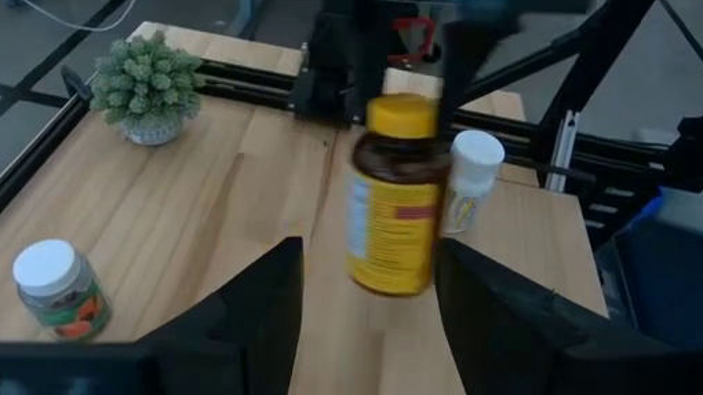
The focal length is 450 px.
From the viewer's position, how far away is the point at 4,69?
200.0 cm

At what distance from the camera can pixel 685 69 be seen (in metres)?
2.854

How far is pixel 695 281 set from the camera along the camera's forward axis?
39.86 inches

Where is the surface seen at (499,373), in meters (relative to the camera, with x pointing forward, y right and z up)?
(0.078, 0.025, -0.030)

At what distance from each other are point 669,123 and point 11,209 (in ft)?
9.432

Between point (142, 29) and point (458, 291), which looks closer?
point (458, 291)

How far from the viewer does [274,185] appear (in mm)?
642

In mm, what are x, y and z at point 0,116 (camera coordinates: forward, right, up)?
(1811, -1488, 344)

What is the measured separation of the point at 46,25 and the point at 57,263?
99.02 inches

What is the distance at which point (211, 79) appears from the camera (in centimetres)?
76.6

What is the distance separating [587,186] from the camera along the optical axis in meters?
0.769

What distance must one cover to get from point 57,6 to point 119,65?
2452 mm

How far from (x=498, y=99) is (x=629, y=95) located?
7.119ft

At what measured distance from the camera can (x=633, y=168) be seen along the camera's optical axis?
763 millimetres

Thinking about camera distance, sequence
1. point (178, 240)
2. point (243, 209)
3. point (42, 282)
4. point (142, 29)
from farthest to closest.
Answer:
point (142, 29)
point (243, 209)
point (178, 240)
point (42, 282)

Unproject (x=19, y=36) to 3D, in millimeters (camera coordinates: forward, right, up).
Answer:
(2177, -1697, 824)

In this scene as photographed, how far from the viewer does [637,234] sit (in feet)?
3.538

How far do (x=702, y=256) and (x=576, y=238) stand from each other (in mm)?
846

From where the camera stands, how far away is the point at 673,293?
38.87 inches

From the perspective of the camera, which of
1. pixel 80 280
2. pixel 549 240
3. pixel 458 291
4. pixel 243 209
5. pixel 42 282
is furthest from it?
pixel 243 209

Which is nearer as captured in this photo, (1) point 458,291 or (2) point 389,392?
(1) point 458,291

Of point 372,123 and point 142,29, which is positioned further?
point 142,29

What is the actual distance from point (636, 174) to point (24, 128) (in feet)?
6.947
